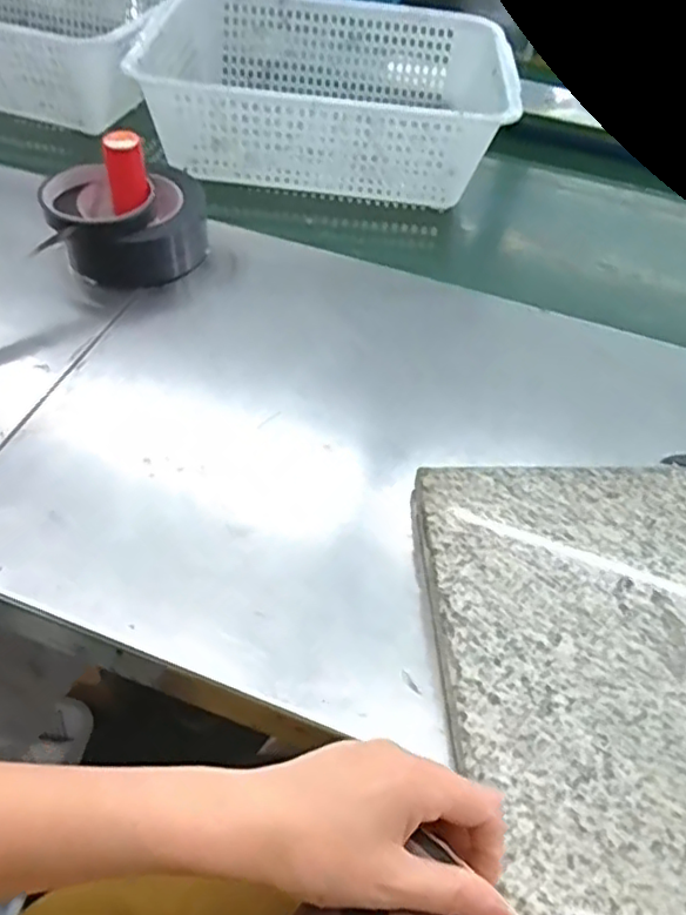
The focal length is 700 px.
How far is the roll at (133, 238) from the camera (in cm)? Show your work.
Opposite edges: (39, 205), (206, 205)
True size ≈ 14.6 cm
Size in the image = 206 - 39 = 167 px
Distance from the camera = focal length × true size / size in the image = 700 × 14.6 / 167 = 61.2 cm
